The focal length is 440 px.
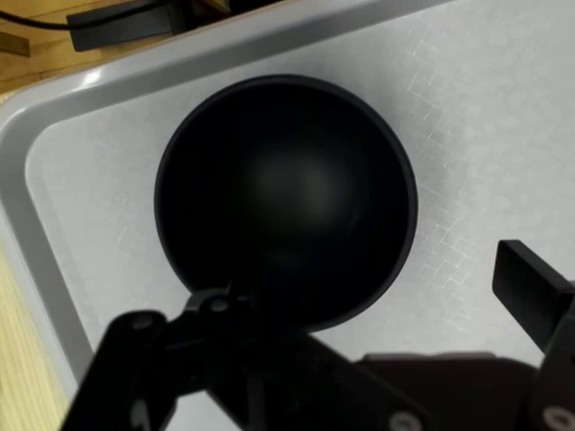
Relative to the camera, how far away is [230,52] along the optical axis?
23.7cm

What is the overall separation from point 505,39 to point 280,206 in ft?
0.501

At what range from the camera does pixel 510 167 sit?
246mm

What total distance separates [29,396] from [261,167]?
244mm

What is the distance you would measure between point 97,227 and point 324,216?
14.5cm

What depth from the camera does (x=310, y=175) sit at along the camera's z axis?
252 mm

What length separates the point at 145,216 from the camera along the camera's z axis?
0.276 meters

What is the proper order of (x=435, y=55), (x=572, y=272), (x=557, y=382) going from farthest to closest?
(x=572, y=272), (x=435, y=55), (x=557, y=382)

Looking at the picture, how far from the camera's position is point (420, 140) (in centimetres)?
24.8

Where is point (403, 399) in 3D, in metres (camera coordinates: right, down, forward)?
(0.020, 0.031, 0.075)

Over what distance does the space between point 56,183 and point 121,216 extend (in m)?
0.046

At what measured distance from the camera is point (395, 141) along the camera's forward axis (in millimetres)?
190

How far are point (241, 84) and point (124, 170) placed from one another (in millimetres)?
118

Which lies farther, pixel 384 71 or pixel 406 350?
pixel 406 350

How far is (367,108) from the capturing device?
188 millimetres

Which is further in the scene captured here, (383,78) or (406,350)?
(406,350)

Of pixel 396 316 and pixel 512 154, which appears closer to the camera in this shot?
pixel 512 154

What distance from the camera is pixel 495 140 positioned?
0.243m

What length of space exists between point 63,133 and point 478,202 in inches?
9.92

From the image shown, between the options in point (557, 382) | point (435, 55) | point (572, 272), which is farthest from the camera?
point (572, 272)

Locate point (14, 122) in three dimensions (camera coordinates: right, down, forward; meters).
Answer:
(-0.159, -0.054, 0.257)

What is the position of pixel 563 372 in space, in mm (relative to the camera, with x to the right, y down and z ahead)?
(50, 28, 78)

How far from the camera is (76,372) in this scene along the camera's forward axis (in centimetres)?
29.5
